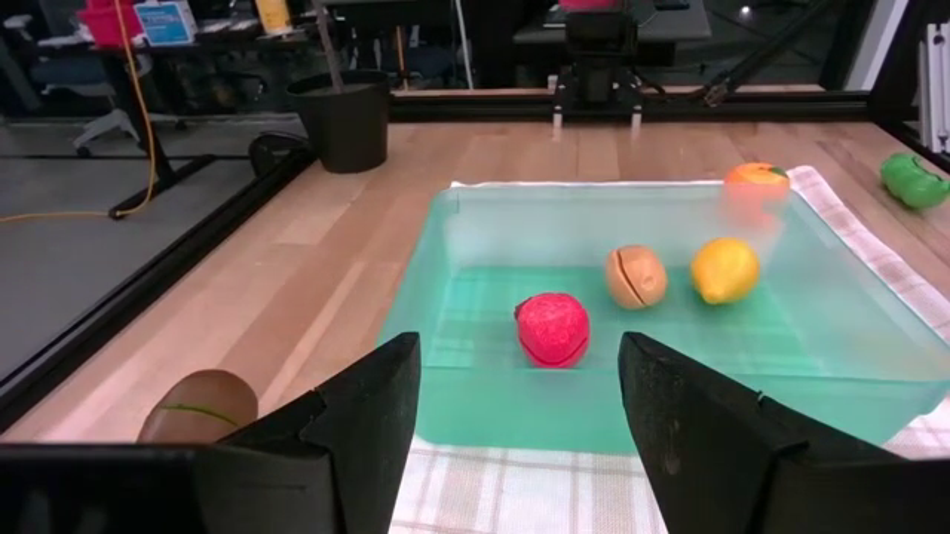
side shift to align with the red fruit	0.031 m to the right.
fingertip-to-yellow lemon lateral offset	0.150 m to the right.
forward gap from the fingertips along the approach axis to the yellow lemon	0.201 m.
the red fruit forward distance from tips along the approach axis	0.154 m.
